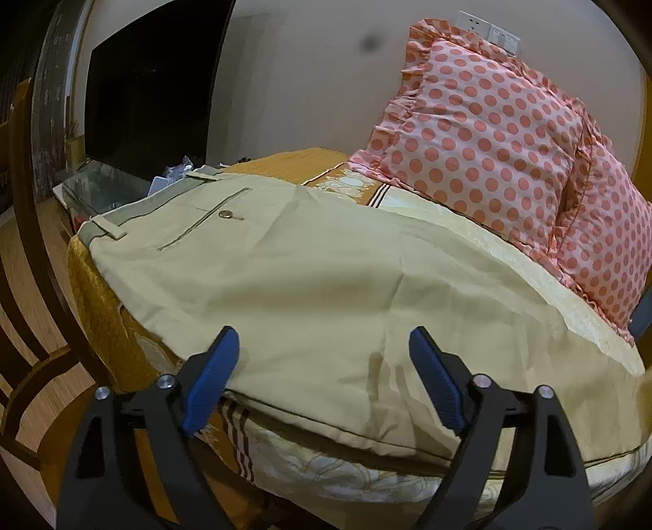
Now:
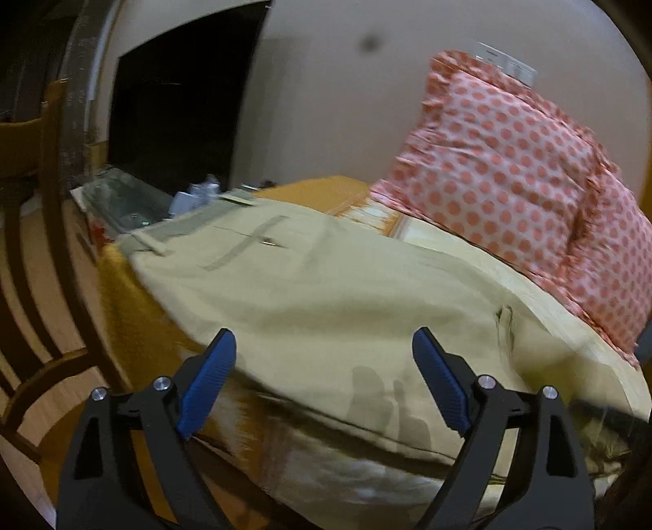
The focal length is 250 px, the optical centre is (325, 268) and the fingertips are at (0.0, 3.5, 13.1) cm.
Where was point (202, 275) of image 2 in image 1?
[155, 256]
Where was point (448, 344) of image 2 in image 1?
[434, 321]
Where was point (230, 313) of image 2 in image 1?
[180, 295]
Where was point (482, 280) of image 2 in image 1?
[468, 250]
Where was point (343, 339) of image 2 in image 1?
[307, 318]
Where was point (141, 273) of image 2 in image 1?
[97, 259]
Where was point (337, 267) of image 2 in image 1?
[301, 237]
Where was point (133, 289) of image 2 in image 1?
[93, 277]
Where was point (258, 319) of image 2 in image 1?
[208, 299]
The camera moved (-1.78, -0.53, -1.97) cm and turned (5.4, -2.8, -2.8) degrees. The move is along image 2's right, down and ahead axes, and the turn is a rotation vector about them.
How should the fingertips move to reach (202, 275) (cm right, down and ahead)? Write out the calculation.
Match in image 1: (155, 256)
Lens distortion: too large to triangulate
Estimated depth: about 16.4 cm
Right of the camera: about -8.9 cm
Down from the camera: about 0.5 cm
Offset = (right, down, depth) - fingertips = (-8.9, 0.5, 16.4) - (0.0, 3.5, 13.1) = (-8.9, -3.0, 3.3) cm
If I closed now, would that point be between the fingertips? no
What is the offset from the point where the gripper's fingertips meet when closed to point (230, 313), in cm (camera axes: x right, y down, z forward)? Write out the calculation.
Match in image 1: (180, 295)
Lens distortion: too large to triangulate
Estimated depth: about 14.4 cm
Right of the camera: about -5.8 cm
Down from the camera: about 2.7 cm
Offset = (right, down, depth) - fingertips = (-5.8, 2.7, 14.4) - (0.0, 3.5, 13.1) = (-5.8, -0.8, 1.3) cm
If I closed now, would that point be between the fingertips? no
